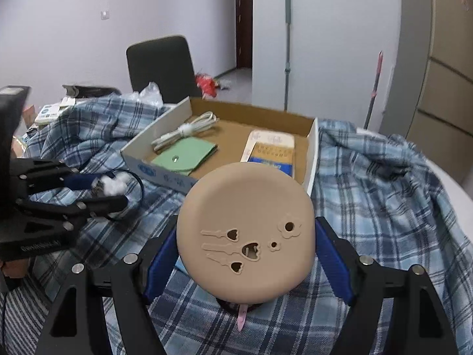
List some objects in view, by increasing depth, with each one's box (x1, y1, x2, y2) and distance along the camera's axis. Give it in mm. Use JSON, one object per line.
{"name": "blue and yellow packet", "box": [248, 143, 294, 177], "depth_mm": 239}
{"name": "green cloth", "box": [152, 137, 216, 175], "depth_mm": 275}
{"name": "white cable", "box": [151, 111, 219, 152], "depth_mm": 319}
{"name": "cardboard box", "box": [121, 98, 318, 195], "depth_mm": 330}
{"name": "clear plastic bag", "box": [123, 82, 164, 108], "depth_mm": 428}
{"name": "black chair", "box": [126, 36, 201, 104], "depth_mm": 893}
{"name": "red plastic bag", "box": [196, 74, 217, 98], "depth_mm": 2281}

